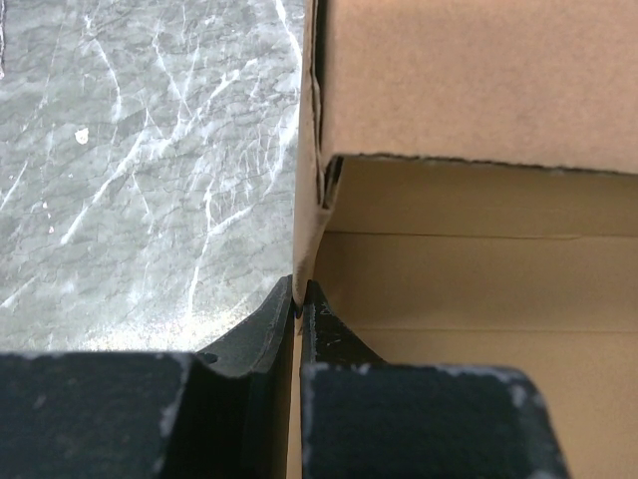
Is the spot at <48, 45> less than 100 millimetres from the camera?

Nope

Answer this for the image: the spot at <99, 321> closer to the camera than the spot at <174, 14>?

Yep

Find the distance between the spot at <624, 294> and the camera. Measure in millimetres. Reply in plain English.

The photo places the spot at <624, 294> at a depth of 244 millimetres.

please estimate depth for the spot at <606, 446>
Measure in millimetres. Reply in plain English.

Along the camera's viewing axis, the spot at <606, 446> is 220 millimetres out.

